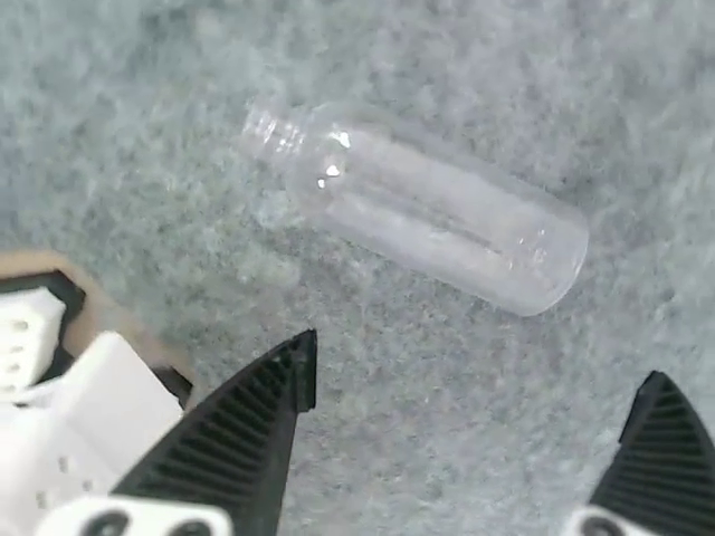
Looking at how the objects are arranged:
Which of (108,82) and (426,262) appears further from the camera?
(426,262)

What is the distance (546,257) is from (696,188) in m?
0.067

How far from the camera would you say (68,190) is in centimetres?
17.0

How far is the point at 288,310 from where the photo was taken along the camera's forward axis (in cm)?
19.5

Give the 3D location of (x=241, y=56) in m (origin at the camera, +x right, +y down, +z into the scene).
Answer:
(-0.041, -0.070, 0.166)

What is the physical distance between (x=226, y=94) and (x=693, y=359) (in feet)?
0.750

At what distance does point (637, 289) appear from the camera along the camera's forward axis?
0.215 metres

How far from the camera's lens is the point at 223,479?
87 millimetres

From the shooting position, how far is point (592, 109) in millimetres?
189

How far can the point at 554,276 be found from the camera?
20.8 centimetres

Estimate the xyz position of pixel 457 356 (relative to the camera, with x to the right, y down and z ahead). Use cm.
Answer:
(3.8, 3.7, 21.3)

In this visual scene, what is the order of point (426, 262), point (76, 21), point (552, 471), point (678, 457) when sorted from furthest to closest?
point (552, 471), point (426, 262), point (76, 21), point (678, 457)

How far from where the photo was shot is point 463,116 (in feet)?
0.600

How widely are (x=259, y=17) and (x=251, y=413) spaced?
0.417 feet

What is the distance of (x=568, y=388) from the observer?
22.6 cm

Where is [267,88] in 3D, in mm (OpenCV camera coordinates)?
(-34, -61, 170)

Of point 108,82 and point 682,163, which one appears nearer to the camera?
point 108,82

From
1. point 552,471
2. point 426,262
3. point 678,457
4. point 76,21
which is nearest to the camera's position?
point 678,457

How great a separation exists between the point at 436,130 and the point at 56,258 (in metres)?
0.142

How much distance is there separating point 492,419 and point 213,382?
0.121m

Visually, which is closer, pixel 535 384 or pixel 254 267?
pixel 254 267

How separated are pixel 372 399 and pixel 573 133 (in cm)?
13.2

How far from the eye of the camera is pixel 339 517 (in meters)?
0.229
